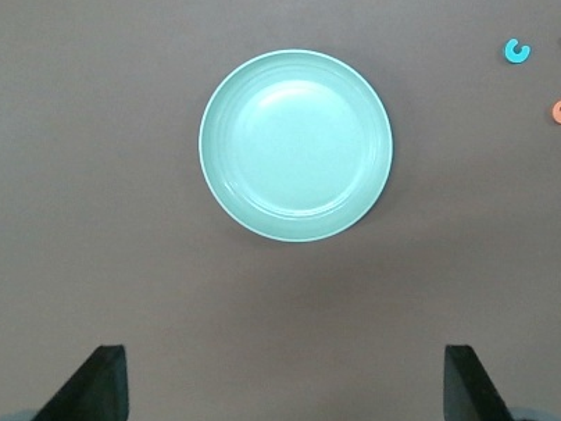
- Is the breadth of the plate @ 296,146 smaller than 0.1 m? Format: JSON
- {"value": false}
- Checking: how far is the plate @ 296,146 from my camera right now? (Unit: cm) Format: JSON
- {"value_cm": 56.7}
